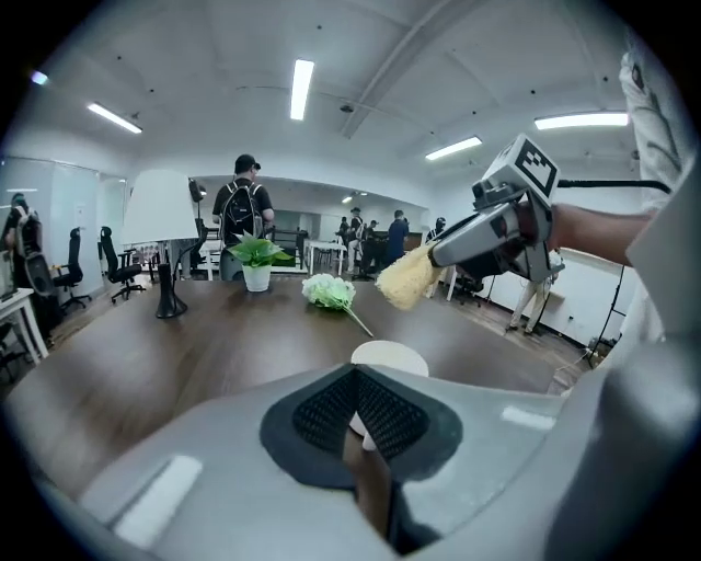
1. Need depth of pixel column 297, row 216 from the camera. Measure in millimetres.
4039 millimetres
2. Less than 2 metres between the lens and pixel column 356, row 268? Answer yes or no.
No
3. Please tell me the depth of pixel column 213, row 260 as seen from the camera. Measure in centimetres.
275.2 centimetres
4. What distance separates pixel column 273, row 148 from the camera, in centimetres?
265.9 centimetres
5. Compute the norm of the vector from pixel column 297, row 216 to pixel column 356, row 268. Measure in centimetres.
212.1 centimetres
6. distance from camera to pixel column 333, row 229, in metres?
4.431 metres
